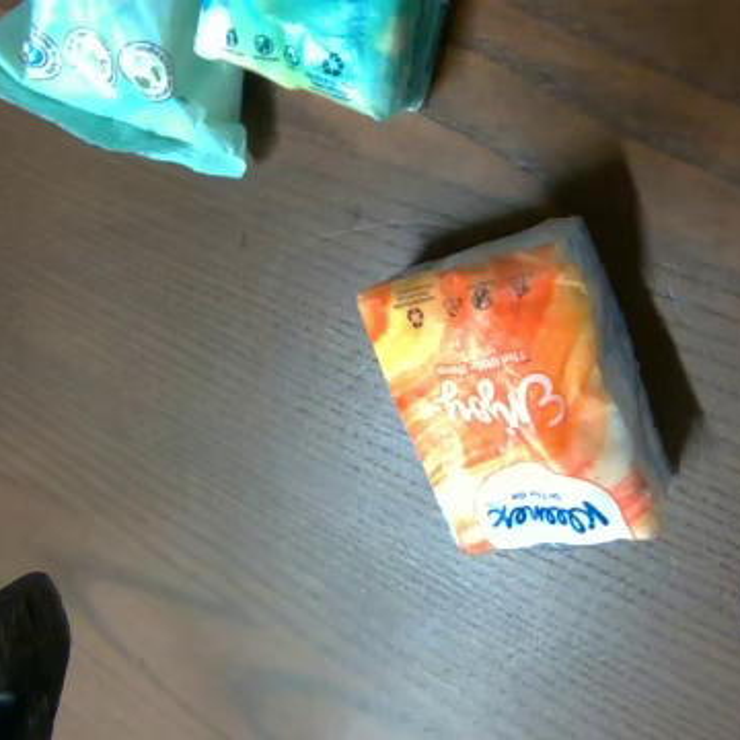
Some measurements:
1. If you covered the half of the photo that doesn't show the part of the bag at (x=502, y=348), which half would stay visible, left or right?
Right
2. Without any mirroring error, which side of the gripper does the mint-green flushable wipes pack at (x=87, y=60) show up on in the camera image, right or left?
Left
